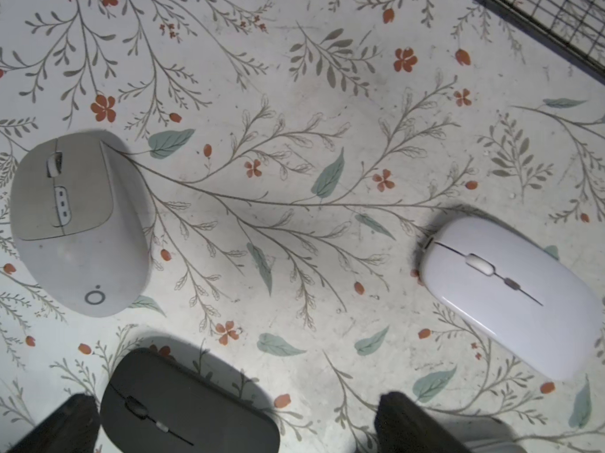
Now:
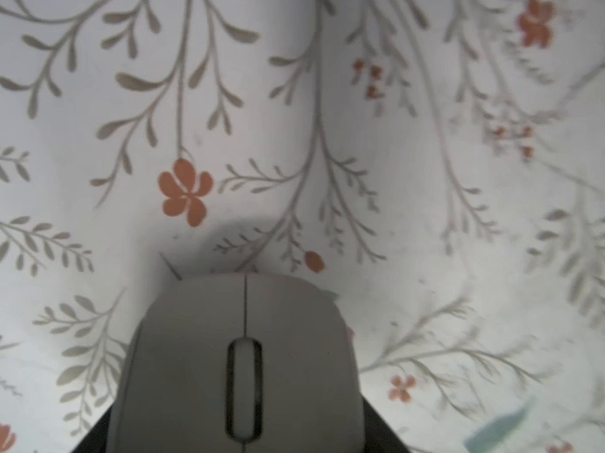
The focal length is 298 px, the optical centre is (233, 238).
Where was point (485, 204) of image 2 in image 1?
[252, 58]
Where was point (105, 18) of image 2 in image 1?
[54, 54]
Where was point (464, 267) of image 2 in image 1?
[257, 91]
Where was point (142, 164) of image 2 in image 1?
[82, 104]
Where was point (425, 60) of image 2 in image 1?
[191, 12]
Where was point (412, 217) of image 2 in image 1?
[216, 78]
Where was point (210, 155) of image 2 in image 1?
[110, 88]
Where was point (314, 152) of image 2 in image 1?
[156, 69]
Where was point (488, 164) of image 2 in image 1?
[244, 39]
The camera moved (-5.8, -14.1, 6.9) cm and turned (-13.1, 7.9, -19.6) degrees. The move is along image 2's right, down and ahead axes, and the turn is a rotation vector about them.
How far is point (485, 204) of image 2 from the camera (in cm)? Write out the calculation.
In image 1: (252, 58)
Lens distortion: small, but non-square pixels can throw off triangulation
Depth by eye ≈ 10.7 cm
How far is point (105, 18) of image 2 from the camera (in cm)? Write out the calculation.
In image 1: (54, 54)
Lens distortion: small, but non-square pixels can throw off triangulation
Depth by eye ≈ 8.6 cm
